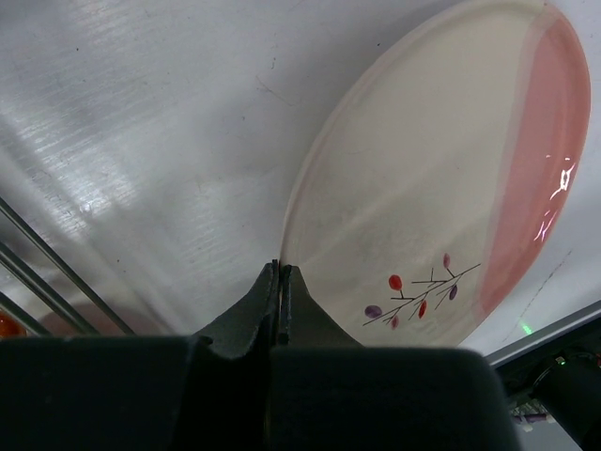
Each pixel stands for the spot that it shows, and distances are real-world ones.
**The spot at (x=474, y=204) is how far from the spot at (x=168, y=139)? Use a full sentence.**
The real-world distance between the spot at (x=168, y=139) and the spot at (x=474, y=204) is approximately 185 millimetres.

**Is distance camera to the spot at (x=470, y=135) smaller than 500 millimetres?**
yes

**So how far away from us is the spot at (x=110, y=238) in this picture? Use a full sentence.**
The distance from the camera to the spot at (x=110, y=238) is 188 millimetres.

